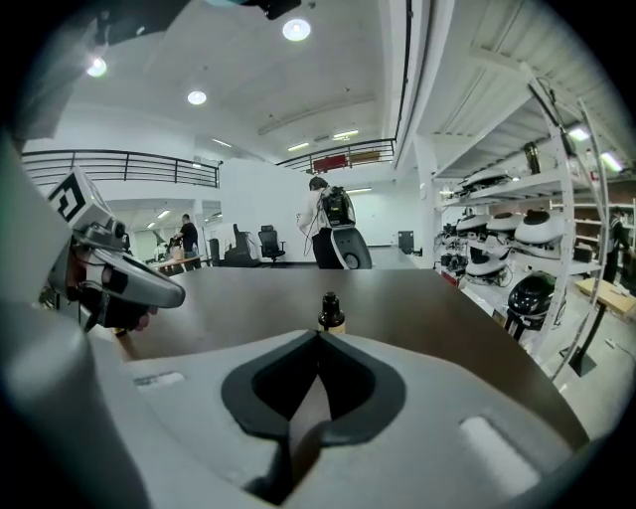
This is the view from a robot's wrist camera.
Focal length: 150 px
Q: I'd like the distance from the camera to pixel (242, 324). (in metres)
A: 0.241m
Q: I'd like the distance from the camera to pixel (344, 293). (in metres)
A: 0.346m
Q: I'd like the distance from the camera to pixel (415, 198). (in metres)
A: 4.662m
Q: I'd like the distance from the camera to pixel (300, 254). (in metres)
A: 3.841m
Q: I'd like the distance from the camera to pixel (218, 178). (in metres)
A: 4.375m
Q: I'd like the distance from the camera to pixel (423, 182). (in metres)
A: 1.865m
